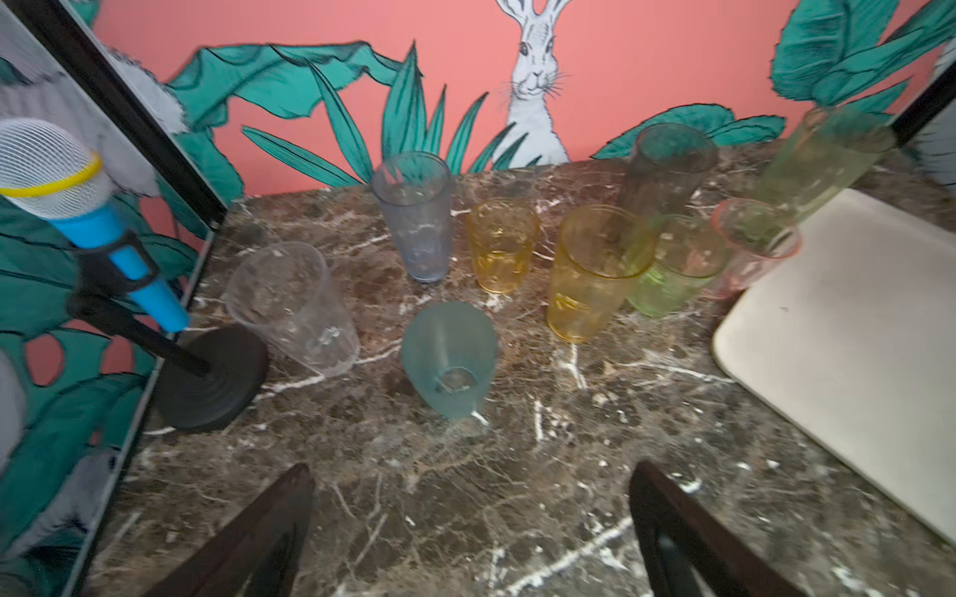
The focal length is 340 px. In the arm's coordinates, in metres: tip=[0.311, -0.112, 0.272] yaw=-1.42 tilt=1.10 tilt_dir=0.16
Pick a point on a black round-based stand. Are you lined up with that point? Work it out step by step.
Black round-based stand: at (197, 403)
Where the gripper would land, going straight down: (471, 530)
Error right in the image: about -0.290 m
Error up in the image: about 0.108 m
Image right, in the arm's axes = (cos(yaw), sin(yaw)) = (cos(-1.42), sin(-1.42)) = (0.150, -0.989)
Image up, in the arm's axes = (-sin(yaw), cos(yaw)) = (0.989, 0.150)
Move = error right * image right + error up * image up = -0.290 * (0.150, -0.989) + 0.108 * (0.989, 0.150) = (0.063, 0.303) m
Target = tip + move = (0.311, -0.112) + (0.063, 0.303) = (0.374, 0.191) m
Distance to move = sqrt(0.063^2 + 0.303^2) = 0.309 m
Lined up (within 0.02 m)? 0.309 >= 0.02, so no
